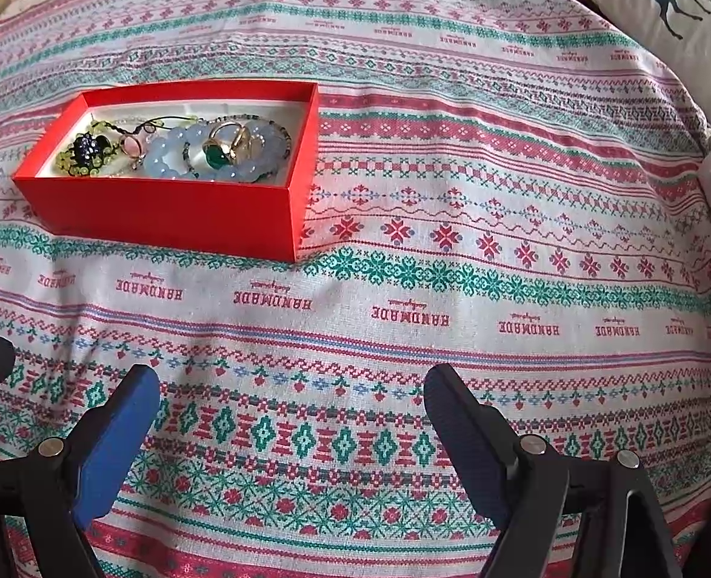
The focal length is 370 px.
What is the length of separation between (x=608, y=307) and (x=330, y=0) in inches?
15.90

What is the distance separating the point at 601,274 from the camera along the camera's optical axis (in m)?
0.215

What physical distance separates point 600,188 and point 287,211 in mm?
254

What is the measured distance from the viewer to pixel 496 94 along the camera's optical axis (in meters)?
0.296

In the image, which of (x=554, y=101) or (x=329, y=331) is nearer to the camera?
(x=329, y=331)

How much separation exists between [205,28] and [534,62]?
0.361m

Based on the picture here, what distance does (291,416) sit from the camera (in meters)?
0.161

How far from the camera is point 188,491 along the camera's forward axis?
5.12 inches

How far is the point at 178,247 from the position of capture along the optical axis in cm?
19.7

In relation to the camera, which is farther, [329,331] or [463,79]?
[463,79]

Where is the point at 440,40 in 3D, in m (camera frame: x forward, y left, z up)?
(0.324, -0.102, 0.258)

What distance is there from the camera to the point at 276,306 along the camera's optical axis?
184 mm

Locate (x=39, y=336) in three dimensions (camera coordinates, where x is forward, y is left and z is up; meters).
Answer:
(0.161, 0.184, -0.032)

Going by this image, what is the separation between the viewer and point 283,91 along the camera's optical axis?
0.659ft

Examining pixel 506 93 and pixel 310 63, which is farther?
pixel 506 93

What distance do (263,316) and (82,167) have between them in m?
0.144

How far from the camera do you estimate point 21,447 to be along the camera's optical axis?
0.124m

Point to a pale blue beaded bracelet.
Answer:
(179, 156)
